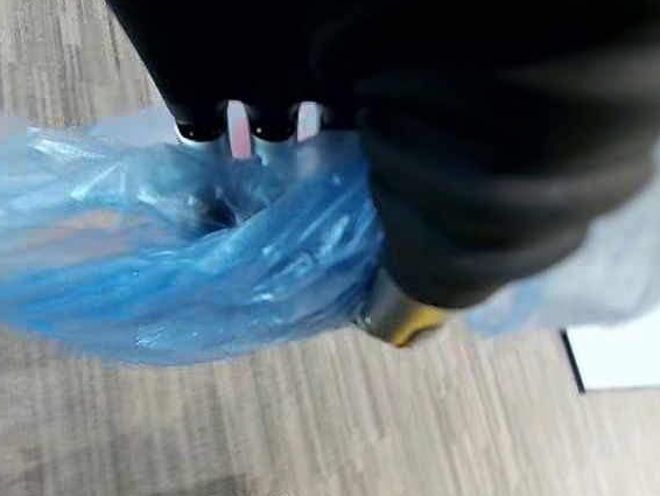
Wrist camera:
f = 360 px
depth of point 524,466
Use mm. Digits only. 1302
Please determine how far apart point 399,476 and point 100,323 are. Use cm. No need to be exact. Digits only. 100
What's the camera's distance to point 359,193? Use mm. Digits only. 98
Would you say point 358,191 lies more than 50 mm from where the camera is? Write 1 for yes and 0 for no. 1
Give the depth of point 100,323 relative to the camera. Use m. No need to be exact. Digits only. 0.11
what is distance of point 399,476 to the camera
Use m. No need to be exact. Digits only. 0.90
